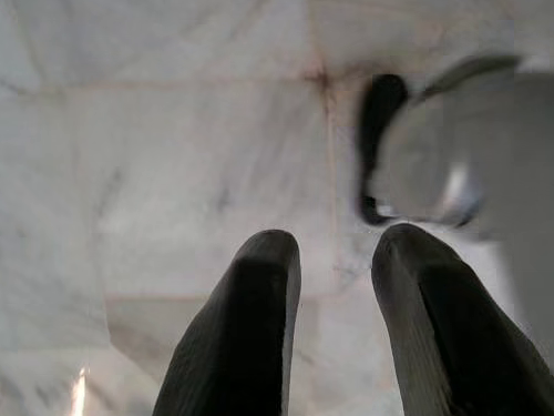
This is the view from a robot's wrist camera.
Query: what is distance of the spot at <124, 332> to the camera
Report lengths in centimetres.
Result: 73.8
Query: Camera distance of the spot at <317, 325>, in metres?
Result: 0.682
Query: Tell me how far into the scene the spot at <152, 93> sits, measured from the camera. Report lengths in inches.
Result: 24.8
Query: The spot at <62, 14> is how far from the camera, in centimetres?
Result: 61.9
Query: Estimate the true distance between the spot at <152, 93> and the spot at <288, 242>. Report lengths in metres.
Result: 0.587
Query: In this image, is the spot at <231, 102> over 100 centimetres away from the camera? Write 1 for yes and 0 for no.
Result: 0
